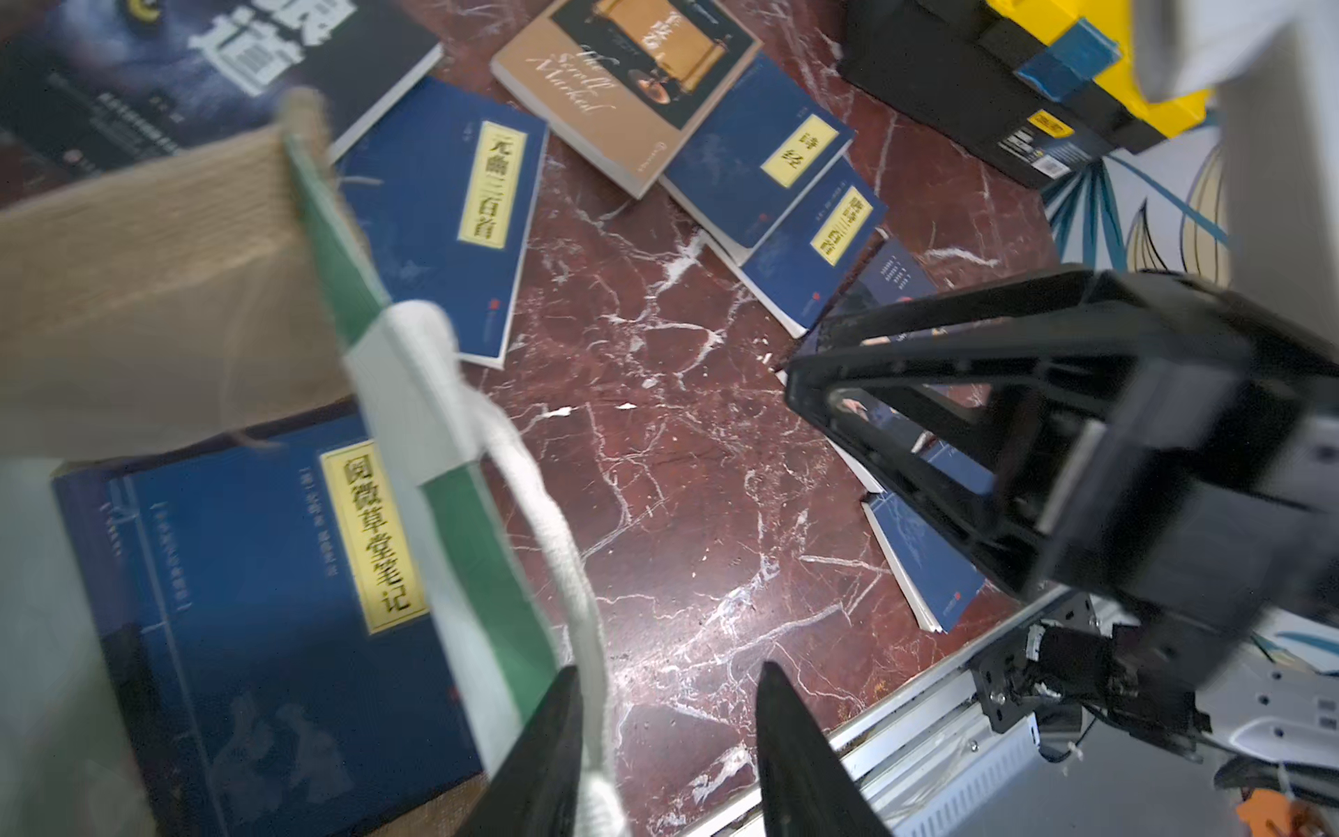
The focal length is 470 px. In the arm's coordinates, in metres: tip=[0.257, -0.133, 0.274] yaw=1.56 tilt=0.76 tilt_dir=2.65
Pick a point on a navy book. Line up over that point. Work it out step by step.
Navy book: at (290, 579)
Spot straight below the gripper: (521, 561)
Error right in the picture ≈ -0.118 m
Error up in the picture ≈ 0.000 m
Picture right, in the arm's axes = (cos(yaw), sin(yaw)) = (cos(1.56), sin(1.56)) = (0.011, 1.000)
Picture up, in the arm's axes = (-sin(yaw), cos(yaw)) = (-1.000, 0.011)
Move = error right * picture right + error up * picture up = -0.118 * (0.011, 1.000) + 0.000 * (-1.000, 0.011) = (-0.001, -0.118) m
Target = tip + move = (0.257, -0.133) + (-0.001, -0.118) = (0.256, -0.251) m
Length of the move = sqrt((-0.001)^2 + (-0.118)^2) = 0.118 m
Already lined up (within 0.02 m)? 0.118 >= 0.02, so no
